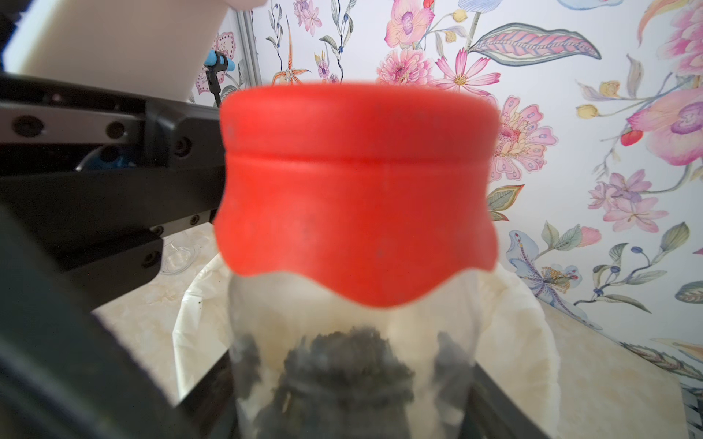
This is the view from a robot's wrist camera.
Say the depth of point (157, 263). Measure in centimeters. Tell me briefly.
In camera coordinates, point (157, 263) has a depth of 9.9 cm.

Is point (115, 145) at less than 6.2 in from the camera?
yep

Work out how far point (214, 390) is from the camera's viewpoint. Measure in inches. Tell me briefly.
The camera sees point (214, 390) at a depth of 2.7 in.

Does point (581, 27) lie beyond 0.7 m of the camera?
nope

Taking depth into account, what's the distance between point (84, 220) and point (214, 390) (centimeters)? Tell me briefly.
distance from point (84, 220) to point (214, 390) is roughly 6.5 cm

